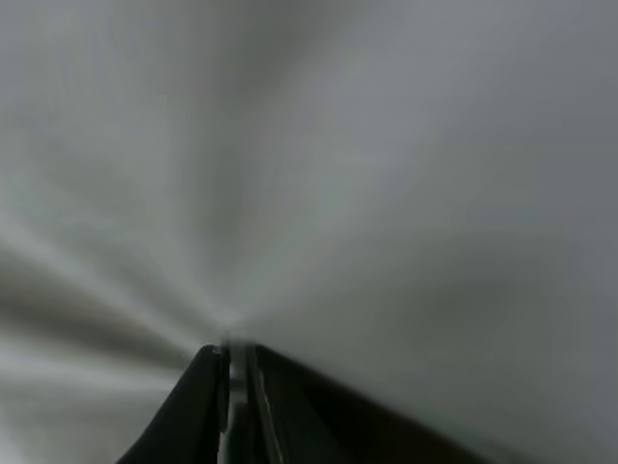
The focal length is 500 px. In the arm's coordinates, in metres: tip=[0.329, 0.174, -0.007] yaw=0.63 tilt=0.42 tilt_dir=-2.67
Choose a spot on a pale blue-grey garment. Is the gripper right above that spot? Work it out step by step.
Pale blue-grey garment: at (337, 135)
Where the gripper would land: (248, 352)
Offset right in the picture ~ 0.015 m
Offset up in the picture ~ 0.046 m
Picture right, in the arm's axes = (cos(yaw), sin(yaw)) = (cos(0.63), sin(0.63)) = (0.808, 0.589)
Picture up, in the arm's axes = (-sin(yaw), cos(yaw)) = (-0.589, 0.808)
Move = offset right * picture right + offset up * picture up = 0.015 * (0.808, 0.589) + 0.046 * (-0.589, 0.808) = (-0.015, 0.046) m
New position = tip + move = (0.329, 0.174) + (-0.015, 0.046) = (0.314, 0.220) m
Distance to move = sqrt((-0.015)**2 + 0.046**2) = 0.048 m
Lined up (within 0.02 m)? 0.048 >= 0.02, so no
